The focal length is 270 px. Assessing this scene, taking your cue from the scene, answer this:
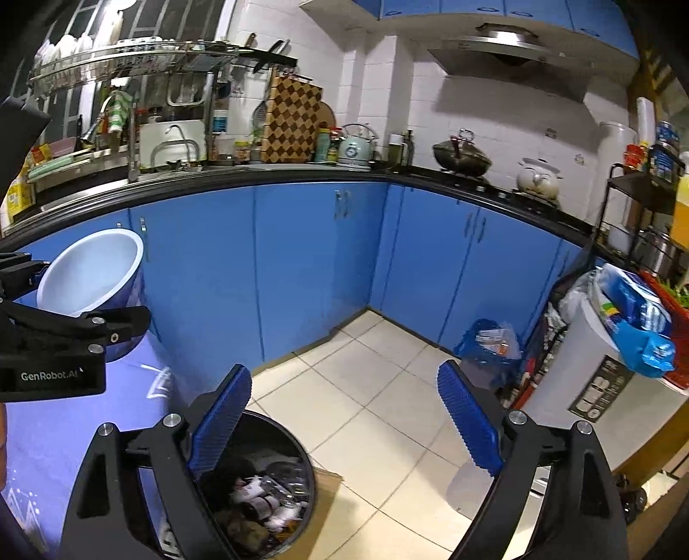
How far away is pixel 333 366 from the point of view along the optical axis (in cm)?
114.3

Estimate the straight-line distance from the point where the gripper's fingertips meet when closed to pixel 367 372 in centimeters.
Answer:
105.7

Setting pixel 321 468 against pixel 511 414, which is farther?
pixel 321 468

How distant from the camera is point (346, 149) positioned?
1.302m

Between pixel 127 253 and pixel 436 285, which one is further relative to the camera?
pixel 436 285

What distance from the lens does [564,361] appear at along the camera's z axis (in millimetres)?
365

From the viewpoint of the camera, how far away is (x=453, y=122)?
4.269 feet

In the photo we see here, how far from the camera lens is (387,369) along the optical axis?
45.60 inches

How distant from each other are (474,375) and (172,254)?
3.694 ft

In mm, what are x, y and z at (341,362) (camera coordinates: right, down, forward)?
(-11, 316, 1166)

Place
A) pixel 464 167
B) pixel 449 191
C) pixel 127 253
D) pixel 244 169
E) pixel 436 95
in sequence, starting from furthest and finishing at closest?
pixel 436 95
pixel 464 167
pixel 449 191
pixel 244 169
pixel 127 253

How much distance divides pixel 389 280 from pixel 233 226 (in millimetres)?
891

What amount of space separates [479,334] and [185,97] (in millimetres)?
1583

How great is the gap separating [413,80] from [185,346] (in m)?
1.982

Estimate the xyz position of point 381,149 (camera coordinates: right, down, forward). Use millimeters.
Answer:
(228, -866, 1427)

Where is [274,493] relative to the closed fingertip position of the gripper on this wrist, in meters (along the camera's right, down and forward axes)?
(-0.133, 0.339, 0.251)

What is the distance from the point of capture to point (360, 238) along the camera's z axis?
3.917 feet

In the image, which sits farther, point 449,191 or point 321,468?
point 449,191

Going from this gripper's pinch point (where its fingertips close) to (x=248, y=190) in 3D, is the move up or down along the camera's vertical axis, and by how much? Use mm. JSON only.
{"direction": "up", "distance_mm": 330}

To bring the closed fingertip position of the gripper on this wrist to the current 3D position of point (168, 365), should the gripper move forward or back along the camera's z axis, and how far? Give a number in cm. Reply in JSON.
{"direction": "forward", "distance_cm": 18.5}

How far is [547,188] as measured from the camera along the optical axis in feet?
2.865

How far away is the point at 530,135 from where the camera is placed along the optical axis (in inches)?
40.38

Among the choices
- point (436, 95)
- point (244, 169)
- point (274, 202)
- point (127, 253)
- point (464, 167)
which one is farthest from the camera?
point (436, 95)

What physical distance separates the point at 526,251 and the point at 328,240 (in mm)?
805

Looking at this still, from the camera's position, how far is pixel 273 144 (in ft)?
3.443

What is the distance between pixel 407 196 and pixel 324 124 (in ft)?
2.258

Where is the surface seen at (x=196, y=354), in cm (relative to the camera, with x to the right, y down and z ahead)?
(-48.8, 20.3, 76.0)
